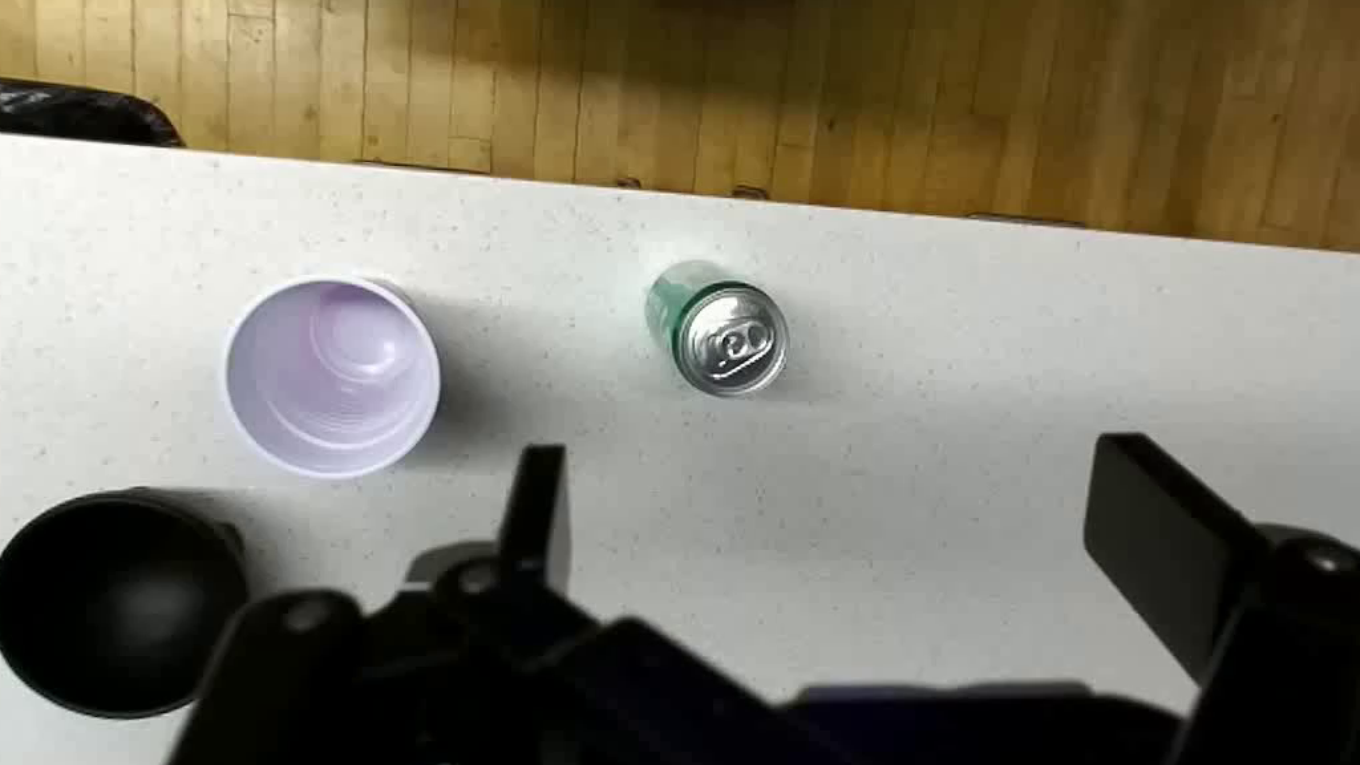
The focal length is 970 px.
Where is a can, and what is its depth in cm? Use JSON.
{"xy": [712, 318], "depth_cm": 45.9}
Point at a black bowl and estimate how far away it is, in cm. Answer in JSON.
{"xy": [116, 581], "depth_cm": 50.6}
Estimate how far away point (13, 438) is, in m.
0.52
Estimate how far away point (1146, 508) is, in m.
0.14
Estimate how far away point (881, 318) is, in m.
0.58
